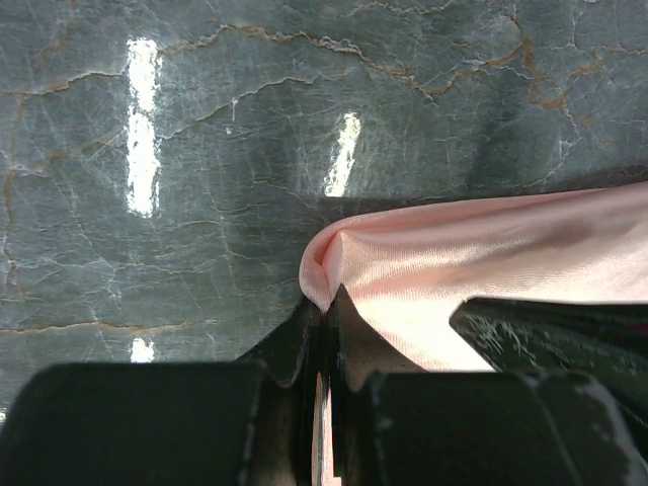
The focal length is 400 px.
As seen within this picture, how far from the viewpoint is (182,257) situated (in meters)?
0.147

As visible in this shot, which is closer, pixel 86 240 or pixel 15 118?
pixel 15 118

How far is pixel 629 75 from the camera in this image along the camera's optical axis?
149 millimetres

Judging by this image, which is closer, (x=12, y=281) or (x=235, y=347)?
(x=12, y=281)

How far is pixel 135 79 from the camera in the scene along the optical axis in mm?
118

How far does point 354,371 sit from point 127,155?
10.2 cm

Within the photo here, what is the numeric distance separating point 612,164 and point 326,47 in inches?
5.15

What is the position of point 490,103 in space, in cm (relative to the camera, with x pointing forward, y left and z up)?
(14.3, -5.9, 5.1)

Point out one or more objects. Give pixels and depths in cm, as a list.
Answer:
- cloth [486, 253]: 16.7 cm

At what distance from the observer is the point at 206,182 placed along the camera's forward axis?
136mm

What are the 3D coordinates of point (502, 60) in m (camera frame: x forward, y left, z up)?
(0.137, -0.060, 0.064)

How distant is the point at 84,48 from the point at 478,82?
125 millimetres

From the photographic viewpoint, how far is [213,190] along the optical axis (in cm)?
13.8

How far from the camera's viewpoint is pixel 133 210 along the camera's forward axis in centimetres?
13.5

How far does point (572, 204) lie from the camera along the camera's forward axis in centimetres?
16.5

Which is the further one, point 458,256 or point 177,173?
point 458,256

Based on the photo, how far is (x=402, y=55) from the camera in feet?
0.426
